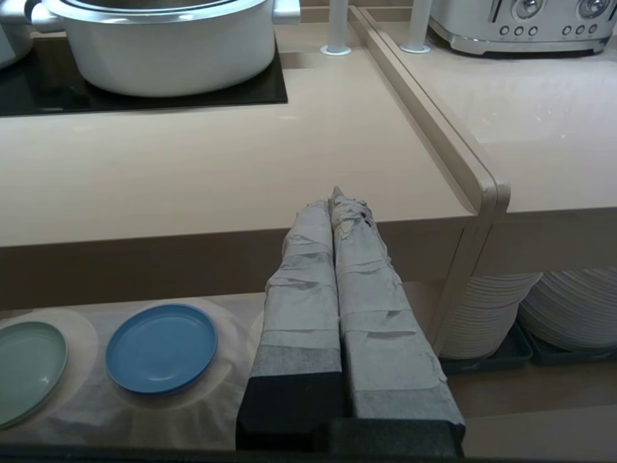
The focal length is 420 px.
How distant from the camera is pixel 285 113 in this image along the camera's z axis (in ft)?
1.81

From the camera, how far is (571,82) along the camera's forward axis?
0.65 metres

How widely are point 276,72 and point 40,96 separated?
35.0cm

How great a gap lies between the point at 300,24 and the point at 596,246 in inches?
26.80

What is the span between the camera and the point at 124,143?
489 millimetres

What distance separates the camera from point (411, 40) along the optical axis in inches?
29.21

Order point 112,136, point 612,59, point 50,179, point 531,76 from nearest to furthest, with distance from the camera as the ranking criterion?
1. point 50,179
2. point 112,136
3. point 531,76
4. point 612,59

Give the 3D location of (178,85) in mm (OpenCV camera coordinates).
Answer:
(-177, -199, 558)

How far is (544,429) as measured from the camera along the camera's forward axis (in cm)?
79.9

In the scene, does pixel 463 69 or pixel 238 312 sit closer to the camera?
pixel 463 69

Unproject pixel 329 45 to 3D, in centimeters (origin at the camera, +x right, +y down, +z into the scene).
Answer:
(3.7, -33.1, 73.2)

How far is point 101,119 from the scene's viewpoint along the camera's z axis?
53.6cm

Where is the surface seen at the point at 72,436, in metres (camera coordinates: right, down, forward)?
(-0.379, 0.330, 0.644)

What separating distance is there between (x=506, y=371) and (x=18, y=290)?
2.648ft

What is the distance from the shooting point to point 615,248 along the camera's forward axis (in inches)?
17.93

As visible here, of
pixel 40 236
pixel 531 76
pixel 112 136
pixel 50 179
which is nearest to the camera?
pixel 40 236

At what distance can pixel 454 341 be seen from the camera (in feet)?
2.43

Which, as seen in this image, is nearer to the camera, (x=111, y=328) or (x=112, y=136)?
(x=112, y=136)

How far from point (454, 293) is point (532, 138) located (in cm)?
21.8

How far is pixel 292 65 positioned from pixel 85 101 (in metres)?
0.32

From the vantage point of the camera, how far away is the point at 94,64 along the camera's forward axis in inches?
21.64

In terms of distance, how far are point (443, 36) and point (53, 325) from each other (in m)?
0.90
